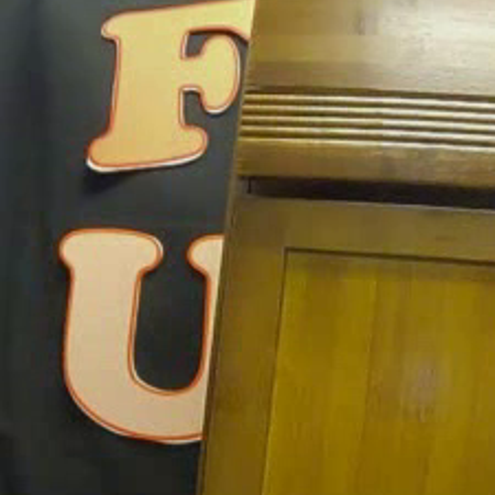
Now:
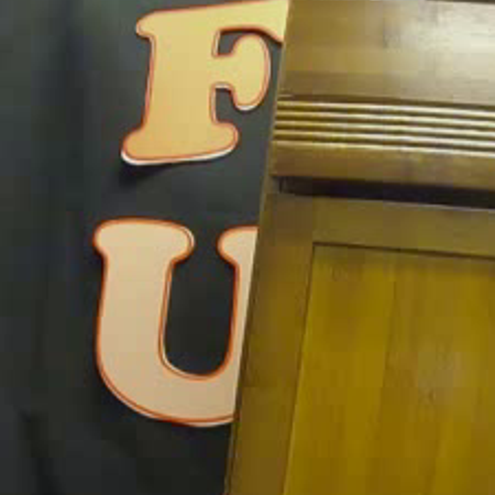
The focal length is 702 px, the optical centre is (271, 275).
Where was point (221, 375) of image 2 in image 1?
[192, 390]
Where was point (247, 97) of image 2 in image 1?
[216, 100]
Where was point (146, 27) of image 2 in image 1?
[112, 29]
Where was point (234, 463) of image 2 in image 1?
[206, 482]
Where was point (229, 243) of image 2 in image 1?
[199, 252]
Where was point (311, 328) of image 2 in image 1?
[286, 340]
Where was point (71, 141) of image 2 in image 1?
[35, 148]
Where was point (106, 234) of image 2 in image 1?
[72, 245]
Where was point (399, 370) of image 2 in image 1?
[383, 385]
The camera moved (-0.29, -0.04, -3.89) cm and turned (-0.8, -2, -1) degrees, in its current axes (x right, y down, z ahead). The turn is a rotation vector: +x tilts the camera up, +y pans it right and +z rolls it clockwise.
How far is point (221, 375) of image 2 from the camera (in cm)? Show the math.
Same point in image 1: (192, 390)
Lens distortion: too large to triangulate
Depth ≈ 93.0 cm
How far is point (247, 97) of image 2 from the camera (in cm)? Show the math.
Same point in image 1: (216, 100)
Lens distortion: too large to triangulate
Depth ≈ 98.4 cm
